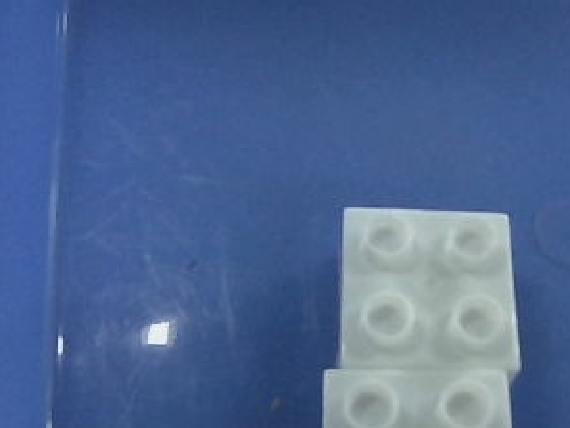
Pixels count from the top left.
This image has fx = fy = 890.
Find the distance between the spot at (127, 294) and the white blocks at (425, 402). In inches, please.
~2.7 inches
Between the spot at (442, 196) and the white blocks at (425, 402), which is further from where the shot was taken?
The spot at (442, 196)
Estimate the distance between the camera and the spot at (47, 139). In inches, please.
~8.0 inches
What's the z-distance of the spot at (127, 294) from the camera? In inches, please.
~7.3 inches
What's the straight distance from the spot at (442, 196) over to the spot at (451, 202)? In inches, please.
~0.1 inches
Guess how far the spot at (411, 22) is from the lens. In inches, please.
~8.7 inches
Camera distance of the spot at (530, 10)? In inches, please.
~8.7 inches
